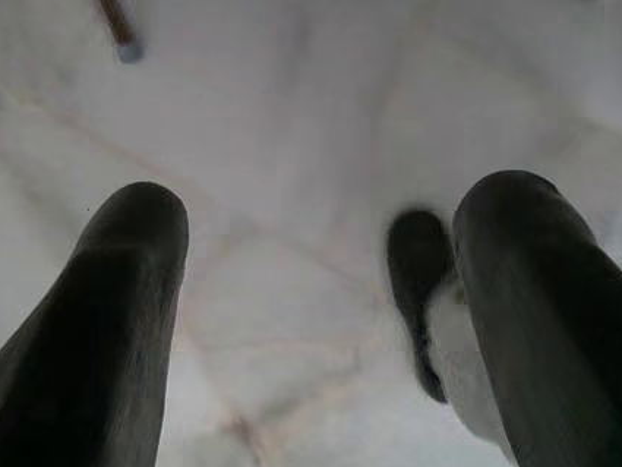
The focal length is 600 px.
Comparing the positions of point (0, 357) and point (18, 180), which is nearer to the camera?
point (0, 357)

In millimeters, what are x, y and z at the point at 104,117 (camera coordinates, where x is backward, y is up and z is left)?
(-620, 123, 221)

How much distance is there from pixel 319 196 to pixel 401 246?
3.74 inches

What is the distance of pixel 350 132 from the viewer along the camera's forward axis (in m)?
0.59

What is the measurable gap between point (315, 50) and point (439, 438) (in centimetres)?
41.2

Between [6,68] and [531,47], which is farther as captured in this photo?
[6,68]

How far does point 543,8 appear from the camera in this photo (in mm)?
552

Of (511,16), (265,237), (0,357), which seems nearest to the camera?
(0,357)

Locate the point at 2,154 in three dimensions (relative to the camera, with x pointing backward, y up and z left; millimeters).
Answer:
(-645, 88, 346)

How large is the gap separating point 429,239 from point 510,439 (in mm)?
499

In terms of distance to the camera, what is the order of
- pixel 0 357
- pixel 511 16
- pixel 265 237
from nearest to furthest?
pixel 0 357
pixel 511 16
pixel 265 237

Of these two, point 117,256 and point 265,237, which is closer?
point 117,256

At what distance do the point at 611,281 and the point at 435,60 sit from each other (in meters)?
0.53

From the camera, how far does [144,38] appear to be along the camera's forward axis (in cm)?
59.9

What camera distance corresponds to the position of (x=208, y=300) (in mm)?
641

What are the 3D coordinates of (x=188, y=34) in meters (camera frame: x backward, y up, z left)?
(-0.593, 0.204, 0.126)

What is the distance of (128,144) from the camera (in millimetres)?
622

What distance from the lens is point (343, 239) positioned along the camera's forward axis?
0.61 m

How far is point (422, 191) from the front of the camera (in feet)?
1.94

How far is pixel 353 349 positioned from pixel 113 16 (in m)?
0.41

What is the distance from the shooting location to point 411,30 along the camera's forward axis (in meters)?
0.57

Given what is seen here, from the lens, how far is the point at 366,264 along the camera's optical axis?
0.61 m

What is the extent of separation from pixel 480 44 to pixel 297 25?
17.7cm
